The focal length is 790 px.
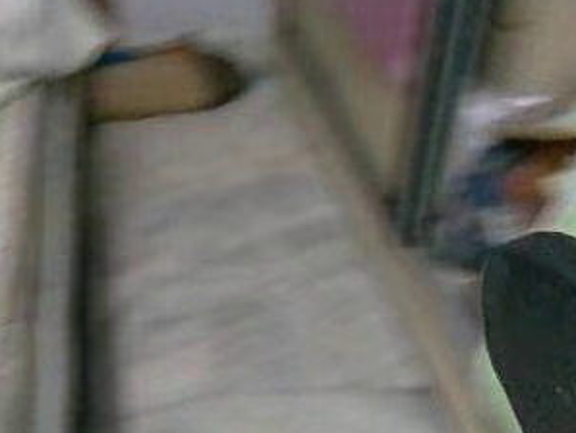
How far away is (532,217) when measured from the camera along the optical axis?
3.125ft

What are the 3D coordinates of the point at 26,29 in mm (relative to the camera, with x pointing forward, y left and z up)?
(938, 319, 228)

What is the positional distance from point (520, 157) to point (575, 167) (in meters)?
0.14

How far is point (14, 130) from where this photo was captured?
2.881ft

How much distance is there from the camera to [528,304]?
0.09m

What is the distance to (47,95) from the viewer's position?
984 millimetres

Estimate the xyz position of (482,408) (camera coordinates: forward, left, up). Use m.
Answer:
(1.004, -0.234, -0.235)

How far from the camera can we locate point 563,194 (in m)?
0.84

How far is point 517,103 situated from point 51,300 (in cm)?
67.1

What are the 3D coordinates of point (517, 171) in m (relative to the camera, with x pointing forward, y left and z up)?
(0.976, -0.267, 0.053)

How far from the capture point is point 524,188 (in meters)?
0.96

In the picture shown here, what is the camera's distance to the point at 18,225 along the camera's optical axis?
0.74m

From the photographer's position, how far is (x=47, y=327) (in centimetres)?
67.8

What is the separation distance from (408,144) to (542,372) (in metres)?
1.06

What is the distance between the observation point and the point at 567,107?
957 mm
